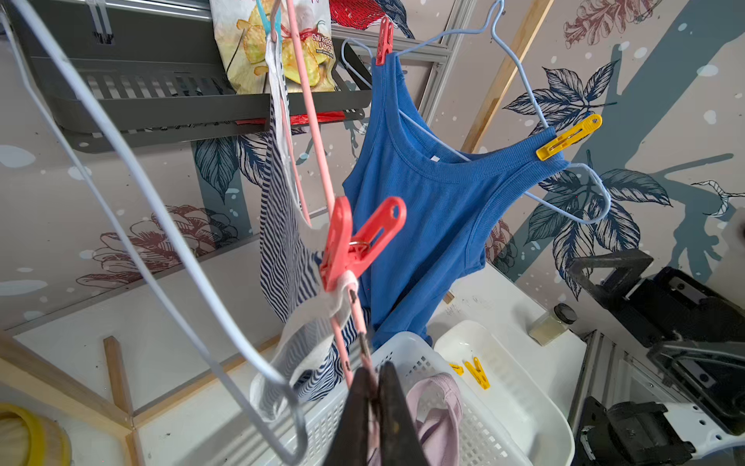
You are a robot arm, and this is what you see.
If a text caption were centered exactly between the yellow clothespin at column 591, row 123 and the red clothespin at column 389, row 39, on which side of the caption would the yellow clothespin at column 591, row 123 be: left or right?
right
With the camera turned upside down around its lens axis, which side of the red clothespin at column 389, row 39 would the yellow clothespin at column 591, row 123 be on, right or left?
left
